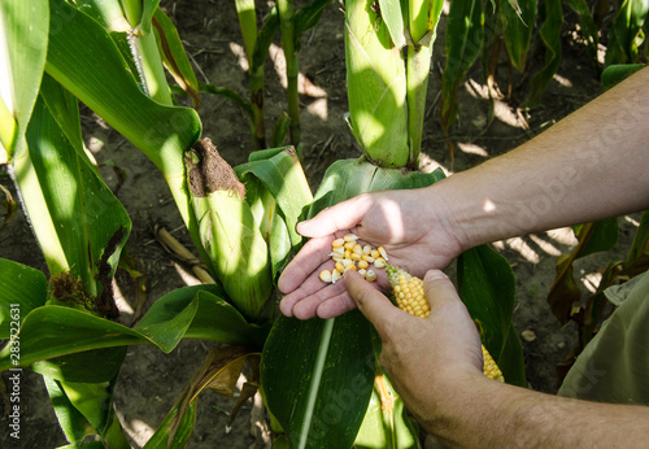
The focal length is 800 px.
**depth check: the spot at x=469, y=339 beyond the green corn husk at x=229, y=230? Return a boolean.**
false

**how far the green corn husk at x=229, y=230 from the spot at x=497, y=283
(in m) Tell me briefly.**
It comes to 0.328 meters.

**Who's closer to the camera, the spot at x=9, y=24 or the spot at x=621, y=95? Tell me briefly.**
Should be the spot at x=9, y=24.

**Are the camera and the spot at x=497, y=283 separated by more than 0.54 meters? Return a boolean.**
true

